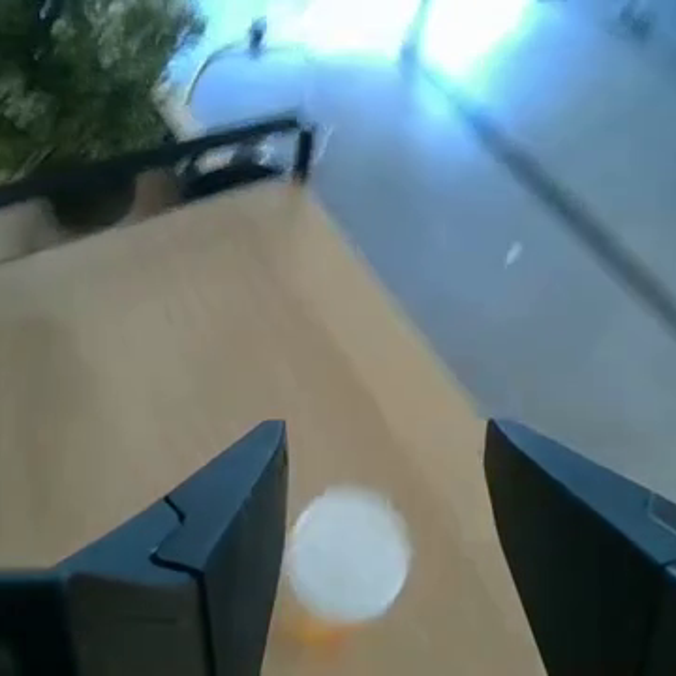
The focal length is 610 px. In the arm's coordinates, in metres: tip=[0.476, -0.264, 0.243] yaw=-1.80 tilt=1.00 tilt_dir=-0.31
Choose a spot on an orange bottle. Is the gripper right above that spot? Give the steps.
Orange bottle: at (340, 566)
Where the gripper would land: (368, 508)
Offset right in the picture ≈ -0.006 m
Offset up in the picture ≈ -0.013 m
Picture right, in the arm's axes = (cos(yaw), sin(yaw)) = (cos(-1.80), sin(-1.80)) = (-0.227, -0.974)
Picture up, in the arm's axes = (-sin(yaw), cos(yaw)) = (0.974, -0.227)
Move = offset right * picture right + offset up * picture up = -0.006 * (-0.227, -0.974) + (-0.013) * (0.974, -0.227) = (-0.011, 0.009) m
Goal = tip + move = (0.476, -0.264) + (-0.011, 0.009) = (0.465, -0.255) m
Length of the move = sqrt((-0.011)^2 + 0.009^2) = 0.014 m
Lined up (within 0.02 m)? 0.014 < 0.02, so yes
